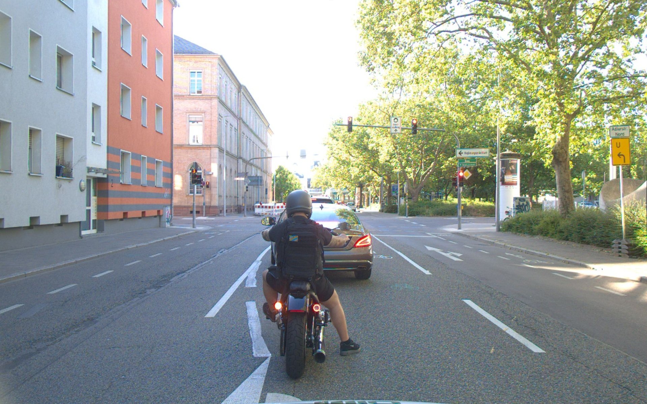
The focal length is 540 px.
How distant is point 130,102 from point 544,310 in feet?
69.6

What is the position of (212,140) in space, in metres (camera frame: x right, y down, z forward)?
(-10.26, -4.93, 48.10)

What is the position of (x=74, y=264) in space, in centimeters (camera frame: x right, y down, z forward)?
(-634, 156, 1359)

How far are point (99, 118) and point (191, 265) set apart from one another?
1084 centimetres

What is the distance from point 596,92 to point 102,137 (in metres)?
19.2

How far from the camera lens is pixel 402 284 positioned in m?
9.94

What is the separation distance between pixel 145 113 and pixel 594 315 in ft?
77.5

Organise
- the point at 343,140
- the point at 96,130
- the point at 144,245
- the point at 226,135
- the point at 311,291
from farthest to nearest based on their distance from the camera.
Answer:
the point at 343,140 > the point at 226,135 > the point at 96,130 > the point at 144,245 > the point at 311,291

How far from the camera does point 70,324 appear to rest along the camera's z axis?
702cm

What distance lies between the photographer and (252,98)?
6682cm

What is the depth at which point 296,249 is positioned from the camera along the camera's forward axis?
4853 mm

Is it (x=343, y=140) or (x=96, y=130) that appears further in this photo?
(x=343, y=140)

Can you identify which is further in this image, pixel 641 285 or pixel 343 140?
pixel 343 140

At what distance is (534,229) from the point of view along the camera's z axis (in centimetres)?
2282

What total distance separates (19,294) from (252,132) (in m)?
62.3

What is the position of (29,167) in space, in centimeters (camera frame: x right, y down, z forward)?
(-877, -89, 1596)

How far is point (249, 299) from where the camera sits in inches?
333

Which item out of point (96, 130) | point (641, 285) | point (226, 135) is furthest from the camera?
point (226, 135)

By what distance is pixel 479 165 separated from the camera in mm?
58759

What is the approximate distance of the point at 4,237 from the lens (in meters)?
14.9

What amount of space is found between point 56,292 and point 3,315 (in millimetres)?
1888

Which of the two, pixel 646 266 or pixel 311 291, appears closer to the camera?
pixel 311 291

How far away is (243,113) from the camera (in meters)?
63.2
